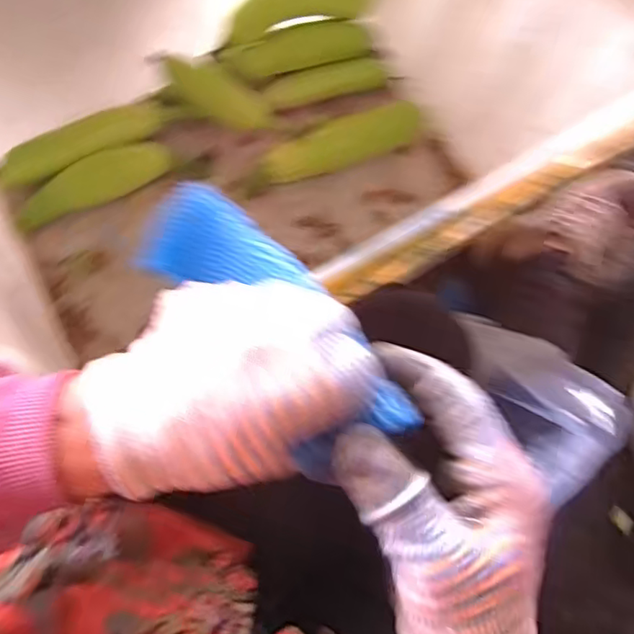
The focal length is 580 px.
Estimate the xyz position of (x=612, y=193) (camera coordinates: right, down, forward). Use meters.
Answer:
(0.365, -0.166, 0.782)

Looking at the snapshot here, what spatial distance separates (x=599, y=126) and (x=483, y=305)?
264 millimetres

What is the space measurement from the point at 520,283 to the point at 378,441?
532 mm

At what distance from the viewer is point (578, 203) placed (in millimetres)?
785

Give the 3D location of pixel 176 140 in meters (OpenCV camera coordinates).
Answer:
(-0.200, -0.251, 0.764)

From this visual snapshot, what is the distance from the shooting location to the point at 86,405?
0.235 m

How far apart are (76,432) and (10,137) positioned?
1.912ft

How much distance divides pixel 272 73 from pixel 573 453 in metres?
0.627

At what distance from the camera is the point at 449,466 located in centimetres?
25.3

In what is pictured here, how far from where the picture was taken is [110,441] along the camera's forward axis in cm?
23.2

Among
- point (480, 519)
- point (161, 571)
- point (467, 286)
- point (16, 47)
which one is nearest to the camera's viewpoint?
point (480, 519)

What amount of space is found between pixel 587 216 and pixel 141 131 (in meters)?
0.583

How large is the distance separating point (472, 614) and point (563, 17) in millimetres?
618

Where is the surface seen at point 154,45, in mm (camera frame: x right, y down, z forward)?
(-218, -366, 704)

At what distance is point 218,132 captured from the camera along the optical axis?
2.548ft

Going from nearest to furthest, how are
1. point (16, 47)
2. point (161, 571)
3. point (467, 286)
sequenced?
point (161, 571) → point (16, 47) → point (467, 286)

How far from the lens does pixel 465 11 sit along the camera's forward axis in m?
0.717

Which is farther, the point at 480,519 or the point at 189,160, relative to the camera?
the point at 189,160

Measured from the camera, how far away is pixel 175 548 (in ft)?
1.263

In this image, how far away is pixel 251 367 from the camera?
221mm

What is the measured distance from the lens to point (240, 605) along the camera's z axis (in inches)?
14.25
